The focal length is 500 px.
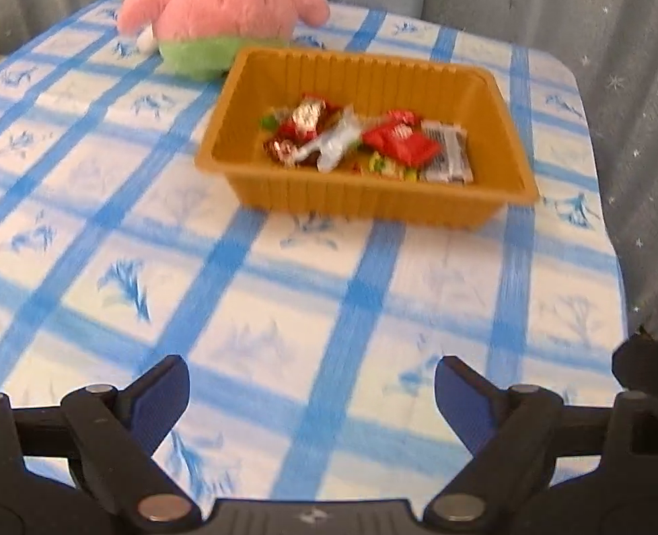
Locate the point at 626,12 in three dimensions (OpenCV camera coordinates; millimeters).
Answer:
(491, -407, 638)

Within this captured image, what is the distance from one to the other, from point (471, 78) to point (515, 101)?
0.418 feet

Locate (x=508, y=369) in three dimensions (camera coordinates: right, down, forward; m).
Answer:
(0.135, 0.077, 0.355)

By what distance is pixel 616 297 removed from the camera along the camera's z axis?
0.402 m

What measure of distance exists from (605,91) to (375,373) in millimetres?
759

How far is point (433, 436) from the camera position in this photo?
32.0 centimetres

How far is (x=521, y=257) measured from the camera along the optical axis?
1.398 feet

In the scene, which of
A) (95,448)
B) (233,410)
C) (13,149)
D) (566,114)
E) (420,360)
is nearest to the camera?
(95,448)

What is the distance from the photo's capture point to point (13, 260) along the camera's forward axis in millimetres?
381

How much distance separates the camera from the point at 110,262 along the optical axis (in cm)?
39.0

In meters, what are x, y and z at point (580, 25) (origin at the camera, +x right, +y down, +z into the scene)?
(0.419, -0.391, 0.682)

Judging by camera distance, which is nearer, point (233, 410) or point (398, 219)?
point (233, 410)

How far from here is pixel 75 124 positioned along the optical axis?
1.651 feet

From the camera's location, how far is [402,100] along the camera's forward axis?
0.521 meters

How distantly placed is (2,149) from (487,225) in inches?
20.61

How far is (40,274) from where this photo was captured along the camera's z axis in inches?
14.73

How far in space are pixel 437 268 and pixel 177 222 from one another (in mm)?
226

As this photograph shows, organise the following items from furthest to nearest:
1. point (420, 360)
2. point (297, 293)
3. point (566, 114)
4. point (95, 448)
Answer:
point (566, 114) → point (297, 293) → point (420, 360) → point (95, 448)

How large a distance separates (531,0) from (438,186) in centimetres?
55.0

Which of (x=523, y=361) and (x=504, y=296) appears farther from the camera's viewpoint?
(x=504, y=296)

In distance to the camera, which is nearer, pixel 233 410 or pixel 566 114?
pixel 233 410

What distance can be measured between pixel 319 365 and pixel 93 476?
0.284 meters

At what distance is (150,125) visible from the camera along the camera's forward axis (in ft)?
1.655
